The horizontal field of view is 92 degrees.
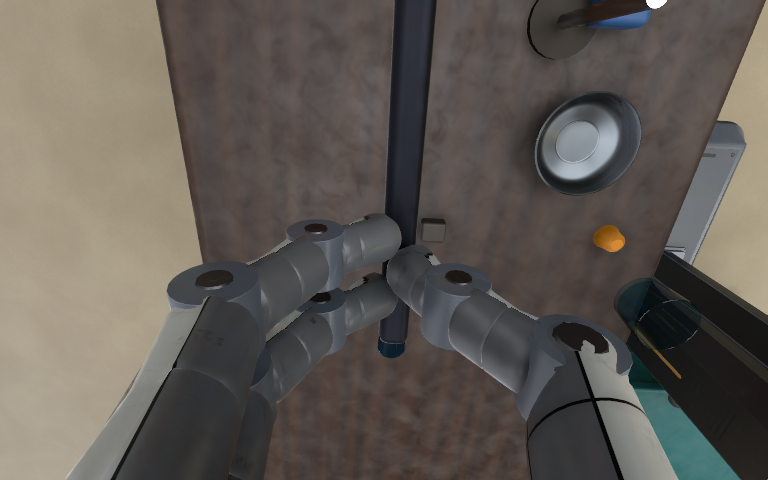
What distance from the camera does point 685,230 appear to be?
1100mm

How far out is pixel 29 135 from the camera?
1.284m

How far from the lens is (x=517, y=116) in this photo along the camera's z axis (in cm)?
46.5

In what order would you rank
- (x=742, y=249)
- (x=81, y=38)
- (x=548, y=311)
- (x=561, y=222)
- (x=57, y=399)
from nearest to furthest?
(x=561, y=222) < (x=548, y=311) < (x=81, y=38) < (x=742, y=249) < (x=57, y=399)

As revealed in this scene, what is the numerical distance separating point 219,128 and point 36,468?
2.723 m

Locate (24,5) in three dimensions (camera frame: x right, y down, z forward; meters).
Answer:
(-1.089, -0.710, 1.120)

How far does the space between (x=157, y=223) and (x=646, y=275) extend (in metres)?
1.528

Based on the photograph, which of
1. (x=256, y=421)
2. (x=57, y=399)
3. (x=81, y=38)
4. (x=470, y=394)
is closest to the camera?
(x=256, y=421)

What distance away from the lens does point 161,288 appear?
153.7cm

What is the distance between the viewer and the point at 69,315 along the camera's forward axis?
160.6 centimetres

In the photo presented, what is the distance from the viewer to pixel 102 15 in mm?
1127

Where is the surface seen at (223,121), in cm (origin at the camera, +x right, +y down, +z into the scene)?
(-20.6, -15.2, 47.5)

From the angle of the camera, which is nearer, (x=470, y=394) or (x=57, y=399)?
(x=470, y=394)

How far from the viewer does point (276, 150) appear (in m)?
0.489

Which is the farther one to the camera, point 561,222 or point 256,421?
point 561,222

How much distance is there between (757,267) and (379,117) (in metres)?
1.767

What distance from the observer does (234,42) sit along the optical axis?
1.433ft

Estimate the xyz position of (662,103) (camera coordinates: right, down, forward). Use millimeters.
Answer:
(342, -168, 455)

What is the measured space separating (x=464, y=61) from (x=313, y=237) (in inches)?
16.42

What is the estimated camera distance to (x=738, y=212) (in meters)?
1.344

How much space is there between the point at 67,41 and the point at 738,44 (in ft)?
5.343

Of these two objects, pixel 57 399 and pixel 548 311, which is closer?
pixel 548 311

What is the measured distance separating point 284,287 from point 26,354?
2.352m
